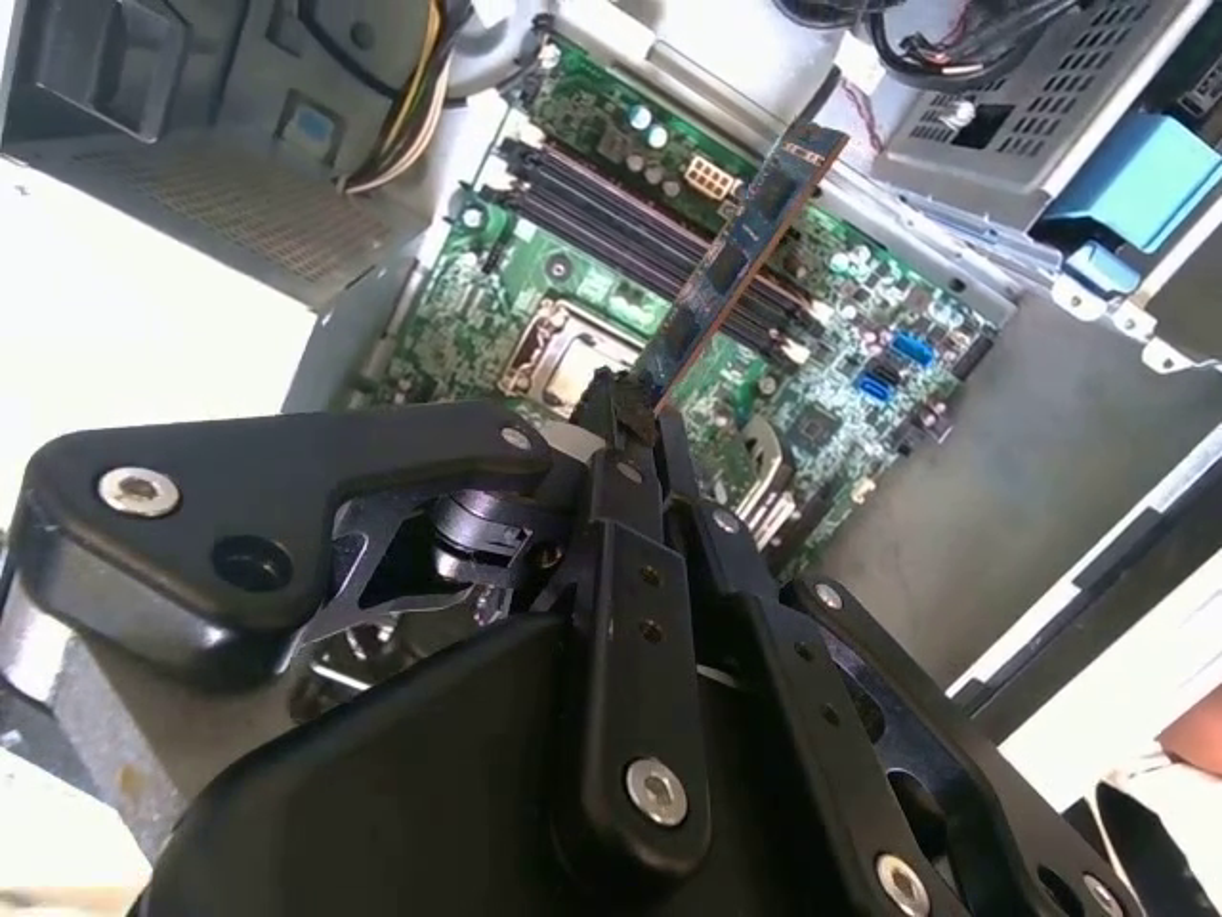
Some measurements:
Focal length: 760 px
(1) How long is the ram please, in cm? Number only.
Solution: 6.2
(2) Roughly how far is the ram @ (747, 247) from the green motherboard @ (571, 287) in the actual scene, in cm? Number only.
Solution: 20.0
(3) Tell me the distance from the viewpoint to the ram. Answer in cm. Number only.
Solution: 15.5
